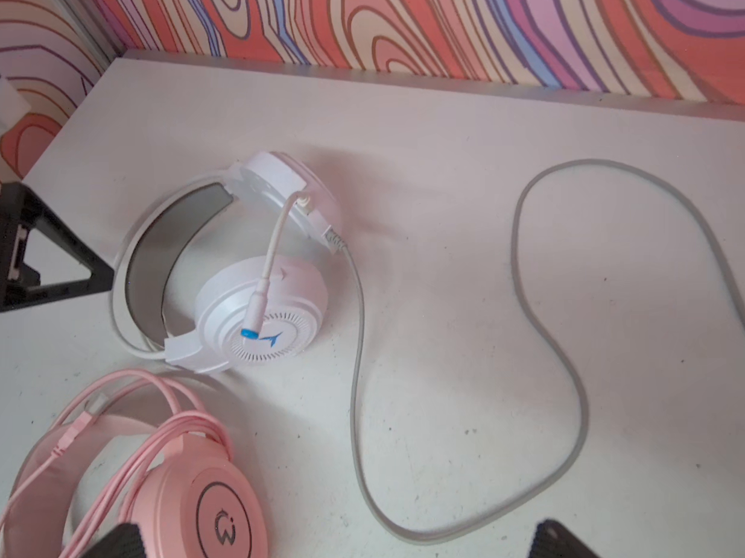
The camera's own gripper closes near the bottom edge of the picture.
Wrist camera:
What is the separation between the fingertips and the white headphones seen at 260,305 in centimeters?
About 13.3 cm from the white headphones seen at 260,305.

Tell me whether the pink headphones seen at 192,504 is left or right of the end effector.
left

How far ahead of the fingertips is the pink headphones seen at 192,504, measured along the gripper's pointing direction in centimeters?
10.2 cm forward.

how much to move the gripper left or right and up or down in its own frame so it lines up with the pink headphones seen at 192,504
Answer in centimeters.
The alignment correction needed for the pink headphones seen at 192,504 in the tool frame is 8.1 cm left and 11.0 cm down.

